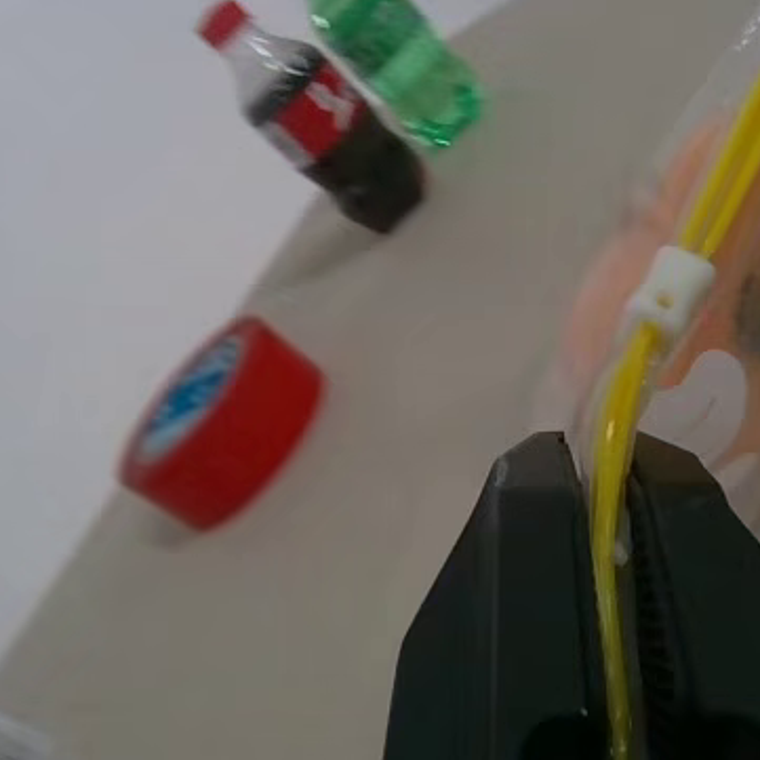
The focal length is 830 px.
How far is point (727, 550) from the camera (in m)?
0.069
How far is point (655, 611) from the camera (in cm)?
6.5
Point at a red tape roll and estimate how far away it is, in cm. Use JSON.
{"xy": [226, 422], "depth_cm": 38.5}
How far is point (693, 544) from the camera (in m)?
0.069
